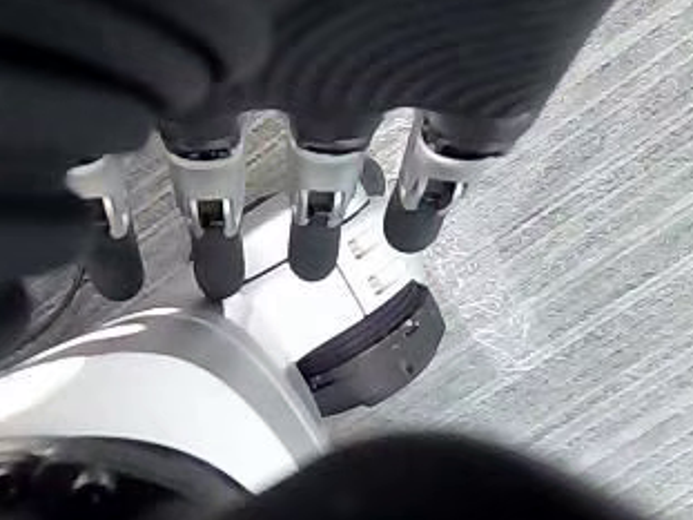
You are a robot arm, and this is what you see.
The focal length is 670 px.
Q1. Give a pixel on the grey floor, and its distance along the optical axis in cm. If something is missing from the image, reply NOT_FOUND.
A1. (691, 275), 69.4 centimeters

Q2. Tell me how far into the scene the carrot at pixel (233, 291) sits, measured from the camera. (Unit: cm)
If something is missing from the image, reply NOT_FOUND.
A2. NOT_FOUND

